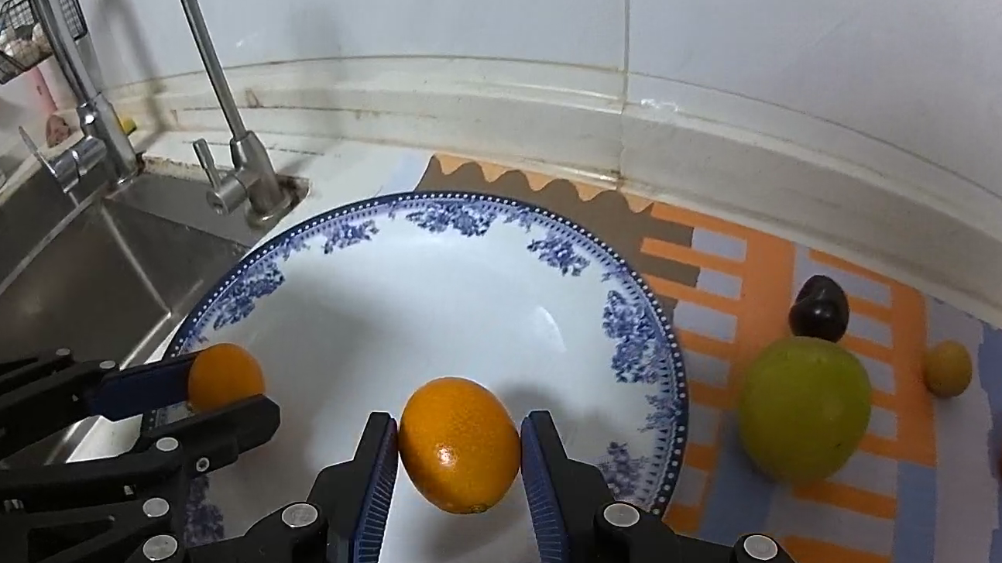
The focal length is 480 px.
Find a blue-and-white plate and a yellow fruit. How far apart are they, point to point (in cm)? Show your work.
Blue-and-white plate: at (380, 296), depth ≈ 21.3 cm
Yellow fruit: at (458, 436), depth ≈ 11.0 cm
Gap in the image plane ≈ 4.8 cm
Depth gap = 21.3 - 11.0 = 10.3 cm
Total distance = sqrt(gap in the image plane^2 + depth gap^2) = sqrt(4.8^2 + 10.3^2) = 11.4 cm
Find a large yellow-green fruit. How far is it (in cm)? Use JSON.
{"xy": [806, 398], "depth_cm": 11.0}
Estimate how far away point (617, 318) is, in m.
0.178
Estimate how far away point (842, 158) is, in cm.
18.4
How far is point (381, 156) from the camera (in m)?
0.311
